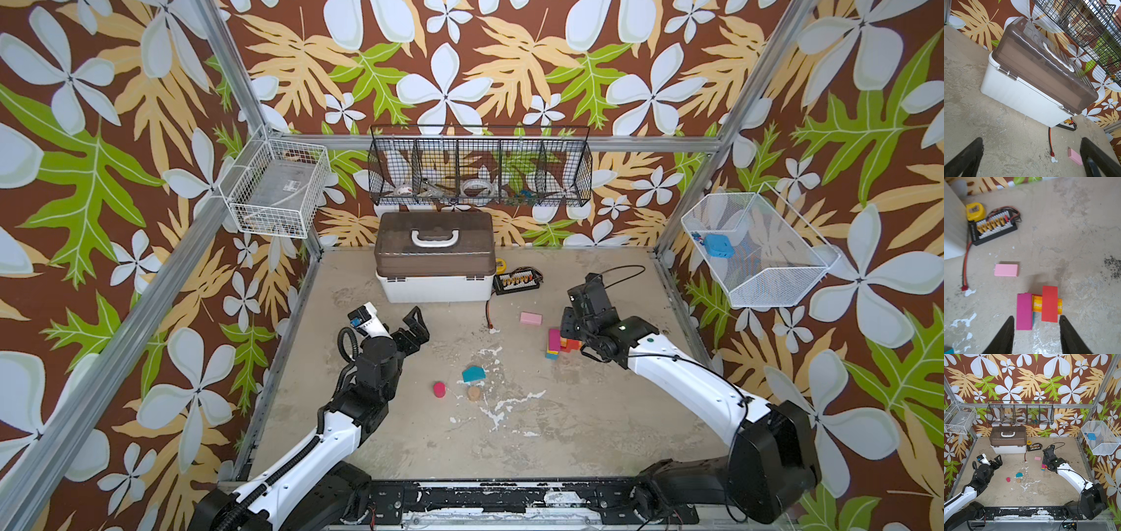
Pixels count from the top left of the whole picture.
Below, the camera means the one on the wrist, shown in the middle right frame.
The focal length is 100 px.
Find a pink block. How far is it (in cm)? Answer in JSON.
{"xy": [1006, 270], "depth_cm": 26.0}
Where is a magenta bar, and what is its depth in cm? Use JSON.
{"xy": [1024, 311], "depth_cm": 18.6}
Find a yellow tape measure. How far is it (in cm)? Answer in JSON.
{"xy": [975, 211], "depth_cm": 31.5}
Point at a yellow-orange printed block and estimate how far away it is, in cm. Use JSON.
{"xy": [1037, 305], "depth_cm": 20.1}
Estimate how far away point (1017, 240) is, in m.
0.30
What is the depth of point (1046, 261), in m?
0.27
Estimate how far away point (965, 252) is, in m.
0.29
